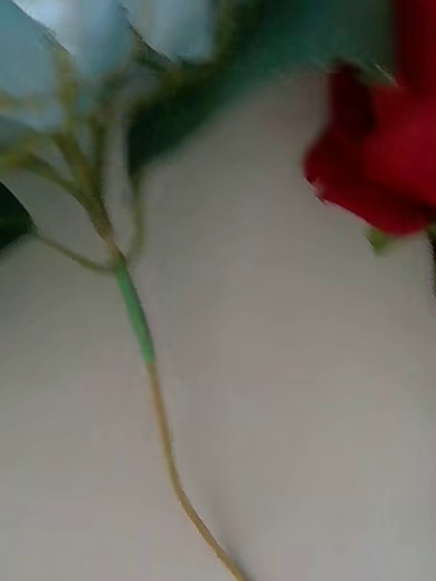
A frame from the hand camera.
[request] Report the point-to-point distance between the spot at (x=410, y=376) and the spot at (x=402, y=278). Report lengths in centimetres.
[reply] 4.0
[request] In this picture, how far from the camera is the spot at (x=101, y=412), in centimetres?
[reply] 18.1
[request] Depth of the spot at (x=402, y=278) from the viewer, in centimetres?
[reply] 19.2
